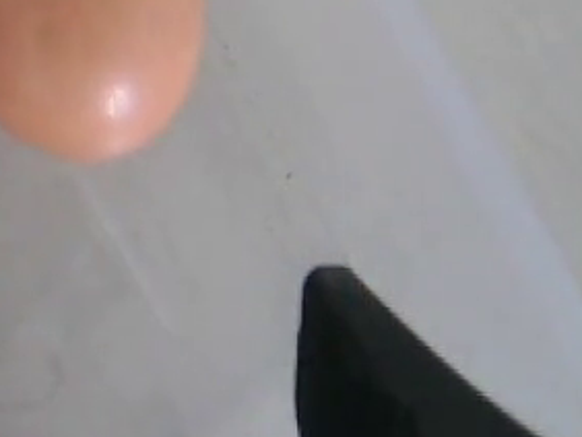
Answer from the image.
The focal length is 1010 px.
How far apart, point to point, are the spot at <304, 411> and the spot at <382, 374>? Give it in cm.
2.7
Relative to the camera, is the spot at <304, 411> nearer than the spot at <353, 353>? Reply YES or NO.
NO
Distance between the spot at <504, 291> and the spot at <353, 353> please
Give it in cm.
13.4
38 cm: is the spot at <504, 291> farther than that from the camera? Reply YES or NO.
NO
